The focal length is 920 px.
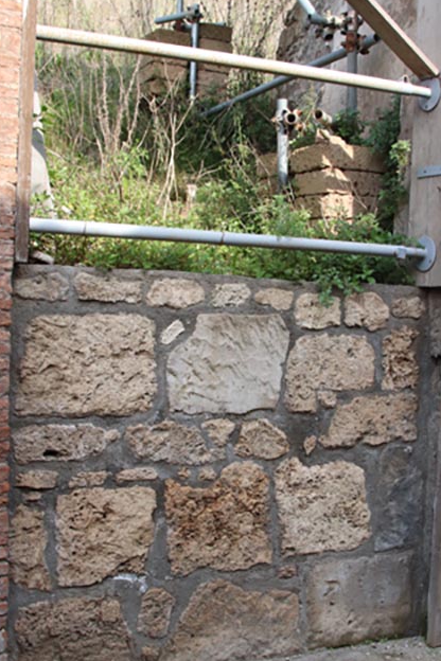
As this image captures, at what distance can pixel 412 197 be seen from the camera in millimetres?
4112

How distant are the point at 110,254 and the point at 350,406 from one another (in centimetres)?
120

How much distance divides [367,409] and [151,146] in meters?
2.49

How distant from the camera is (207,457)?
3563mm

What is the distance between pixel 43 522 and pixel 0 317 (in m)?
0.78

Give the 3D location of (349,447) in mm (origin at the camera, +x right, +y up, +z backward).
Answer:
(546, -496, -3872)

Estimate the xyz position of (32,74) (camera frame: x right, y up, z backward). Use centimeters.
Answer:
(-66, 90, -326)

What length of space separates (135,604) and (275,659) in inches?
27.0

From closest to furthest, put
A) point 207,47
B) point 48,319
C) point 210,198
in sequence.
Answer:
point 48,319 < point 210,198 < point 207,47

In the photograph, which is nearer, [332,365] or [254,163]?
[332,365]

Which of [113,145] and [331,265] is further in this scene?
[113,145]

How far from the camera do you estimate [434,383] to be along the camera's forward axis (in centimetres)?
402

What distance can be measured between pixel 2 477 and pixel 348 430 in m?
1.49

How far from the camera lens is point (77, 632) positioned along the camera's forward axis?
337 centimetres

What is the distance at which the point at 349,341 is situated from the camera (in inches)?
152

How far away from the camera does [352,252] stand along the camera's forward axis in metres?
3.83

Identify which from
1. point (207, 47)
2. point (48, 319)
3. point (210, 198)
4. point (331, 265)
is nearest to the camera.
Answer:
point (48, 319)

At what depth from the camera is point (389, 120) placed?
4.39m

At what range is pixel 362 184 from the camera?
445 cm

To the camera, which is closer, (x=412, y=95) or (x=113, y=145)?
(x=412, y=95)

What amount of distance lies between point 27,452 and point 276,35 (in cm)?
545

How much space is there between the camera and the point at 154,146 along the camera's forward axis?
551 centimetres

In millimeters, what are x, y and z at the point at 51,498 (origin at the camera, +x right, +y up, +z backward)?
(-607, -604, -3306)
